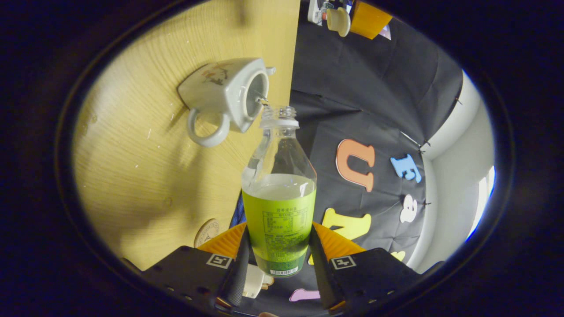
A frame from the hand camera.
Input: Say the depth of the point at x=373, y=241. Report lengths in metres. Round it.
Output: 0.58 m
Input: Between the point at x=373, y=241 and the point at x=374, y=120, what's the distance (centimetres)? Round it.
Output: 79 cm
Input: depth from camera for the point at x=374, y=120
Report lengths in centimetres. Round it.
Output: 67 cm
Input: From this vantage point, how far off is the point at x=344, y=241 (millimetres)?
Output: 93 mm
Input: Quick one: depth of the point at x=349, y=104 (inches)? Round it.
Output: 26 in
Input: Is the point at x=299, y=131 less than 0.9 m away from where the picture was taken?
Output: yep
